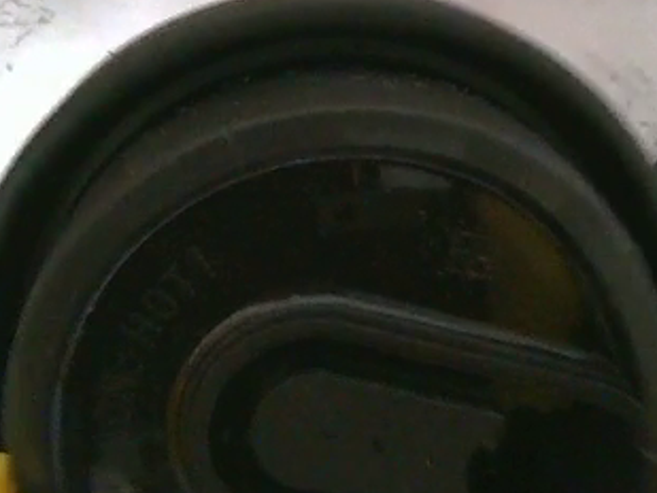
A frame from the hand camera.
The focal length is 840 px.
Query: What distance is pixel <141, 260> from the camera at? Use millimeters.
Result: Roughly 88 mm.
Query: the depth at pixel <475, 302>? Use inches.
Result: 3.6 in.
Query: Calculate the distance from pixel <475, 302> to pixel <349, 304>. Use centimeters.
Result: About 1.4 cm.
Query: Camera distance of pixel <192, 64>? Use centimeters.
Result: The camera is 9.5 cm from pixel <192, 64>.
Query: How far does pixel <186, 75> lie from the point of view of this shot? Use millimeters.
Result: The depth is 96 mm.
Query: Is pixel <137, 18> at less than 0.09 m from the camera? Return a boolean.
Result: False
